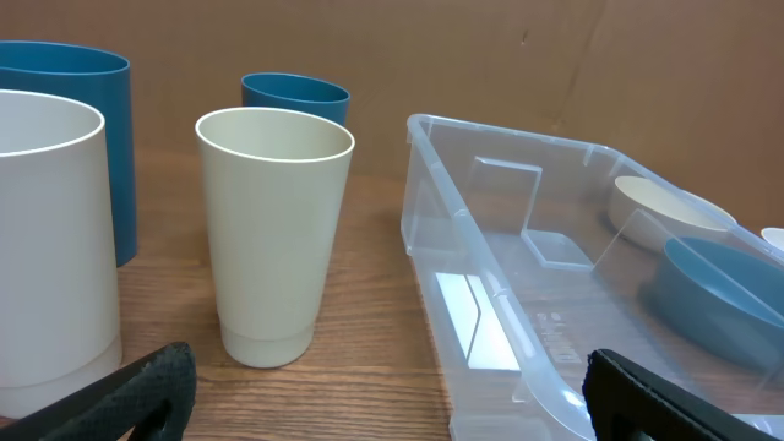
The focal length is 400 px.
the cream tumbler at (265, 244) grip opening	7.4 centimeters
